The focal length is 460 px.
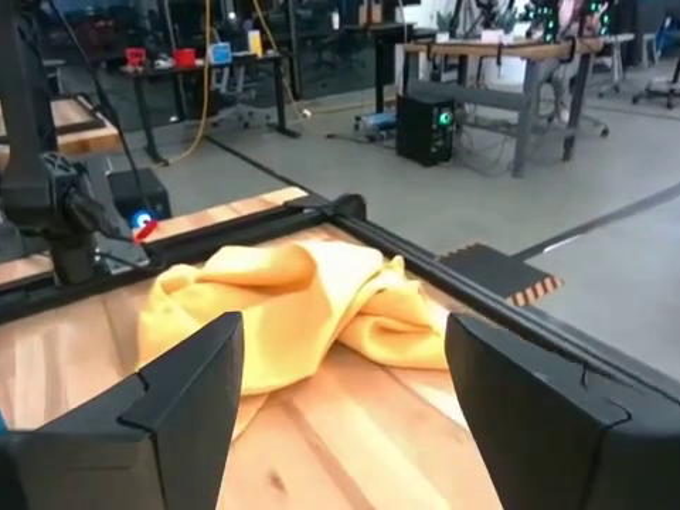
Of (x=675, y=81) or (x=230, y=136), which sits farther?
(x=675, y=81)

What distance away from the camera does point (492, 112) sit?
3806 millimetres

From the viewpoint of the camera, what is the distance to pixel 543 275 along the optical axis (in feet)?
6.976

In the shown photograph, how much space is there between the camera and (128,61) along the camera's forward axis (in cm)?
373.2

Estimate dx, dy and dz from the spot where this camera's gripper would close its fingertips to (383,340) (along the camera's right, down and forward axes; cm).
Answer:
(3.7, 6.5, 34.3)

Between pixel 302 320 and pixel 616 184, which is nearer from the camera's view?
pixel 302 320

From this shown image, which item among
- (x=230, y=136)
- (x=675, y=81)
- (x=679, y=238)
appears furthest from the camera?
(x=675, y=81)

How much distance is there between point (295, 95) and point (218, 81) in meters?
0.902

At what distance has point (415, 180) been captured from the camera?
3384 mm

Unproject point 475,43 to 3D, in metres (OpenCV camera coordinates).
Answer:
(0.960, -1.510, 3.322)

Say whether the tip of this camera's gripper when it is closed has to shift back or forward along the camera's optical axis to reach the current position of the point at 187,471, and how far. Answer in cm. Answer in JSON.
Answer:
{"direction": "back", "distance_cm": 4.3}

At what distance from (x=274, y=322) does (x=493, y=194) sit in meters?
2.872

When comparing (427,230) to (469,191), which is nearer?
(427,230)

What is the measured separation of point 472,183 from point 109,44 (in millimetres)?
3259

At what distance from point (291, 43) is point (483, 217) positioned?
2.992 m

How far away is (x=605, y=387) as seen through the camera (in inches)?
2.81

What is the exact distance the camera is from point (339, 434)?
0.375 m

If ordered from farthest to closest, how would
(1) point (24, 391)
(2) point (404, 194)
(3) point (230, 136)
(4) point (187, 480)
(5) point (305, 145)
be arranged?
(3) point (230, 136) → (5) point (305, 145) → (2) point (404, 194) → (1) point (24, 391) → (4) point (187, 480)

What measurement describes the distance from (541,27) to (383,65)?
5.317 feet

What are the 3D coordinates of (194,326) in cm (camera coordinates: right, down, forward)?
(-15.1, 7.4, 47.1)

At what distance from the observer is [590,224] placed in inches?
104.89

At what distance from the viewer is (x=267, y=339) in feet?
1.460

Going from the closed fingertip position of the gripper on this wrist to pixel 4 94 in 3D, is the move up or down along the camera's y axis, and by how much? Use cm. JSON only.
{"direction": "up", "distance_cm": 18.8}

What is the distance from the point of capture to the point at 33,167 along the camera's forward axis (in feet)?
1.592

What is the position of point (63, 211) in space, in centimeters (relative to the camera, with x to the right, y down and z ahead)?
(-31.9, -5.0, 50.9)

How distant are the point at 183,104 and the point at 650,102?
196.24 inches

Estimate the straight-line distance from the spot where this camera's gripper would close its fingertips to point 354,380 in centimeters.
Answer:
33.4
